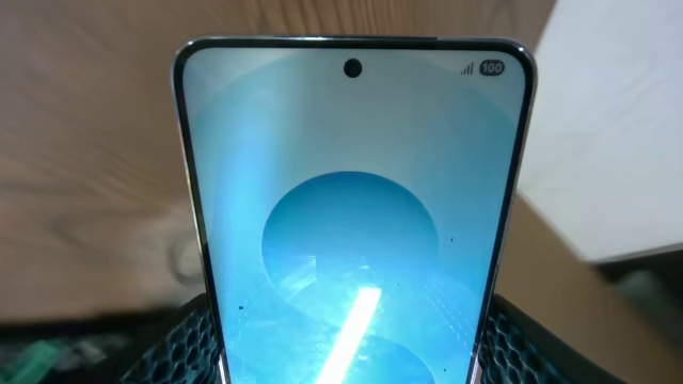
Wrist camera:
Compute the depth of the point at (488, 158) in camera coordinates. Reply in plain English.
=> The point at (488, 158) sits 7.0 centimetres from the camera.
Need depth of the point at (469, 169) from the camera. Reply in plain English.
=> The image puts the point at (469, 169) at a depth of 7.1 centimetres.
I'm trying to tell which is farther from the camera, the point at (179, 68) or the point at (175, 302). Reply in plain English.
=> Between the point at (175, 302) and the point at (179, 68), the one that lies farther from the camera is the point at (175, 302).
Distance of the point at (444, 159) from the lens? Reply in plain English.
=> The depth of the point at (444, 159) is 7.1 centimetres.
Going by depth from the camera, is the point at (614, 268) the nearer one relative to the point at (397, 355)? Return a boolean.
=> false
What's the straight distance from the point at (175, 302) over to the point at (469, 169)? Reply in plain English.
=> The point at (175, 302) and the point at (469, 169) are 60.1 centimetres apart.
